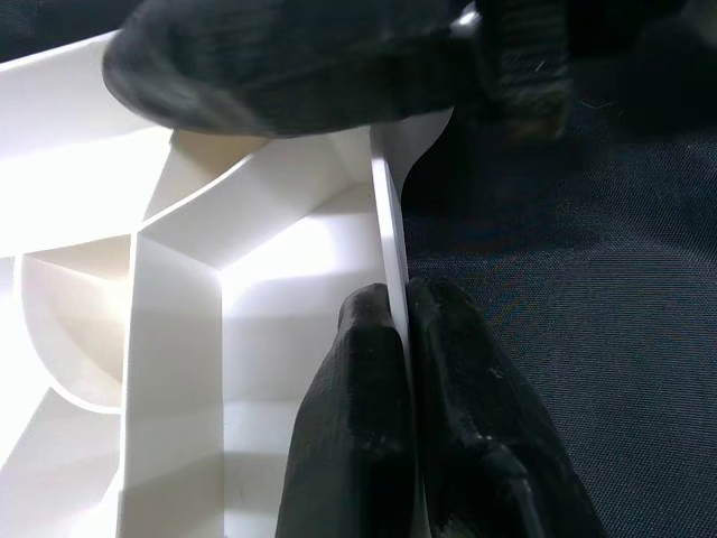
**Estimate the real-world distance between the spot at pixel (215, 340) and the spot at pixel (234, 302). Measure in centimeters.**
1.4cm

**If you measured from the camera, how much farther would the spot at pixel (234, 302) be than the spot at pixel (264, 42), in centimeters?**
8.7cm

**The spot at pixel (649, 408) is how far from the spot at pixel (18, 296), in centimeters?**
17.9cm

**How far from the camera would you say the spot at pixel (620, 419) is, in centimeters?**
11.6cm

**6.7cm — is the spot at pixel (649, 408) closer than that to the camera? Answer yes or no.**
no

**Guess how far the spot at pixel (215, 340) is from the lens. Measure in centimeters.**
14.4cm

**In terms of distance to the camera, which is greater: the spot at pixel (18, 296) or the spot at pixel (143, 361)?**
the spot at pixel (18, 296)

